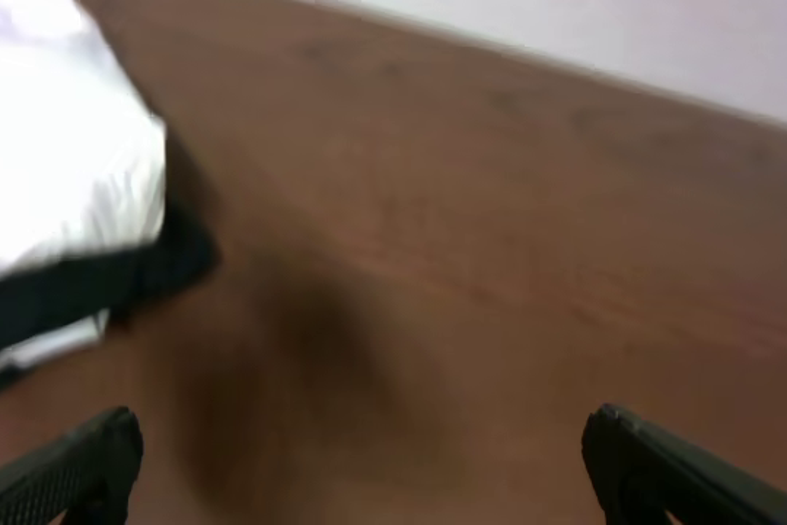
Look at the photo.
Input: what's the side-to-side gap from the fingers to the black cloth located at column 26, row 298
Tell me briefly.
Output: 0.135 meters left, roughly.
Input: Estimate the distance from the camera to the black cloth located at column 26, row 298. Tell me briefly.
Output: The depth is 0.189 meters.
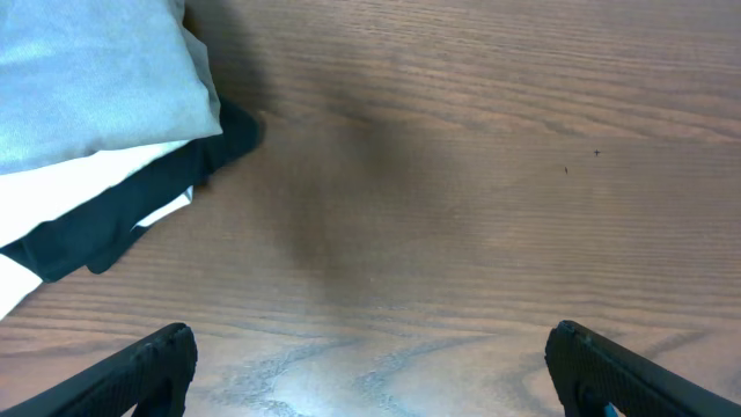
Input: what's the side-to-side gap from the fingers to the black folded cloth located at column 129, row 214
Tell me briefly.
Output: 0.144 meters left, roughly.
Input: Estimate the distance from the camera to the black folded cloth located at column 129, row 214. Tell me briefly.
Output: The depth is 0.221 meters.
